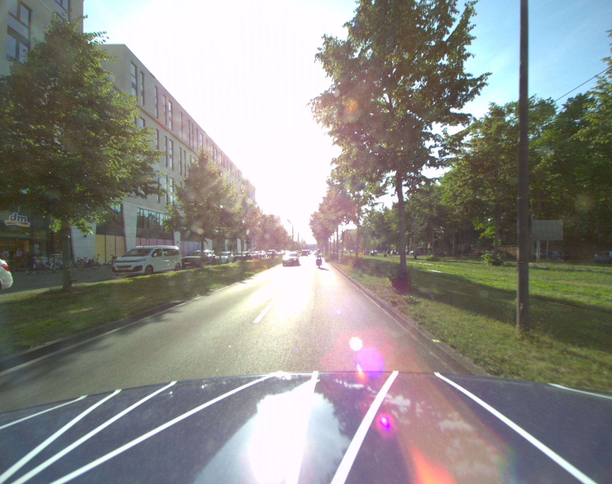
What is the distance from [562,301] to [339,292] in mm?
6710

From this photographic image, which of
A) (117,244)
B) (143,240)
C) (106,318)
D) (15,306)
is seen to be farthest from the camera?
(143,240)

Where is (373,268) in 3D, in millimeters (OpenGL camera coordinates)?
(5207, -2096, -17884)

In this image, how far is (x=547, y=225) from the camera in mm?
23253

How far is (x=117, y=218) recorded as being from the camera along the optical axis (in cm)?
1002

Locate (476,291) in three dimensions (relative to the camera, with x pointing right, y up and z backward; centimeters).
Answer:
(629, -182, -831)

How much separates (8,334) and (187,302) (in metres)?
3.83

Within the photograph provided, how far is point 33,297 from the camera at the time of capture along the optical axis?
8.31 m

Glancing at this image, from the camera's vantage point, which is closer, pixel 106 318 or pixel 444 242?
pixel 106 318

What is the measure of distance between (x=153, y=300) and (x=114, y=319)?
7.61 feet

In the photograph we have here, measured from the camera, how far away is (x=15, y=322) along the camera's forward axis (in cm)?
583

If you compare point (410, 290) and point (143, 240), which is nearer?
point (410, 290)

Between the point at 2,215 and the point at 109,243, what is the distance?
2189cm

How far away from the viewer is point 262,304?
7.68 metres

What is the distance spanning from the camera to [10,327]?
5552mm

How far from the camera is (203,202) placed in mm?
17474

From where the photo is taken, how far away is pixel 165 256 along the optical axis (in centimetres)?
1664

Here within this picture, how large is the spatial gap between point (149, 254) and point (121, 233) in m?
16.6

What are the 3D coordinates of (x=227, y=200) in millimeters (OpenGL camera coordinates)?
(-5897, 3119, -18481)

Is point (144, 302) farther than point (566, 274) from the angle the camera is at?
No

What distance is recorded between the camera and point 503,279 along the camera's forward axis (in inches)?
444

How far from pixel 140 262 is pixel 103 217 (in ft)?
21.5

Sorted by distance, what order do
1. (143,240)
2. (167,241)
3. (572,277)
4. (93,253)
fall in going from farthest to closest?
(167,241), (143,240), (93,253), (572,277)
